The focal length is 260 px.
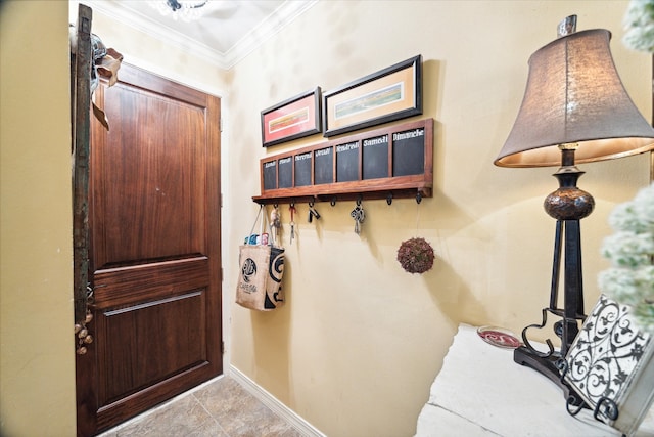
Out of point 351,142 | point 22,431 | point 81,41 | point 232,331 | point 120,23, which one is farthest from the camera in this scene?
point 232,331

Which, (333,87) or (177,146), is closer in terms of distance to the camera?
(333,87)

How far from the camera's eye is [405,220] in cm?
111

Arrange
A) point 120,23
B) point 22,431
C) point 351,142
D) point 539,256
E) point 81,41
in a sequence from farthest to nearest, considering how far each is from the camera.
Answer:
point 120,23 > point 351,142 > point 539,256 > point 81,41 > point 22,431

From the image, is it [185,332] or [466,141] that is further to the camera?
[185,332]

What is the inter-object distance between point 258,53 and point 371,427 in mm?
2261

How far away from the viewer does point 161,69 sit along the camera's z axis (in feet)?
5.55

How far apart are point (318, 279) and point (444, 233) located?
2.35 feet

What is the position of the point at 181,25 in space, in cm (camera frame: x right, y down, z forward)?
(-93, -123, 164)

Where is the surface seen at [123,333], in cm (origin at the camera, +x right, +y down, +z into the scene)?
(-125, 70, 157)

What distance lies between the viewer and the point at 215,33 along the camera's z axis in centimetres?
171

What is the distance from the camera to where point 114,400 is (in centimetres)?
155

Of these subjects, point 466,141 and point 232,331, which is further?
point 232,331

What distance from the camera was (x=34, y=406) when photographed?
0.44 m

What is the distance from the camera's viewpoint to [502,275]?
2.93 feet

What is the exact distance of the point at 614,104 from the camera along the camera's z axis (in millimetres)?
520

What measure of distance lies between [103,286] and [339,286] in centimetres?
136

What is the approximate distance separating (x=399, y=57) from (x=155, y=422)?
243 centimetres

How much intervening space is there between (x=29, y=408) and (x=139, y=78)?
178 cm

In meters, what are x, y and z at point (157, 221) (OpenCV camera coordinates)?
(-1.10, 0.02, 1.68)

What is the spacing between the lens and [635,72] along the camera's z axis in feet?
2.26

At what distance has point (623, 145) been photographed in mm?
652

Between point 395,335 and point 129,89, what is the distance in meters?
2.03
